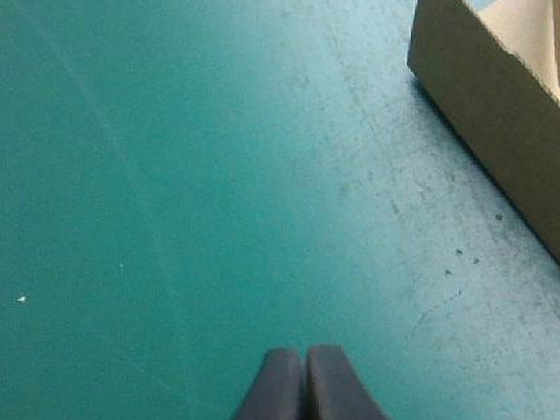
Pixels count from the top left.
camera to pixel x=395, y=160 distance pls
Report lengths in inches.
15.7 in
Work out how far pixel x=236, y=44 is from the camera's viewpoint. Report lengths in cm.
44.7 cm
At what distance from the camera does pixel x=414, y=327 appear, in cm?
37.0 cm
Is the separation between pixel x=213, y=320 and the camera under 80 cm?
yes
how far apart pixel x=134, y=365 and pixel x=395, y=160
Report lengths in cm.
19.9 cm
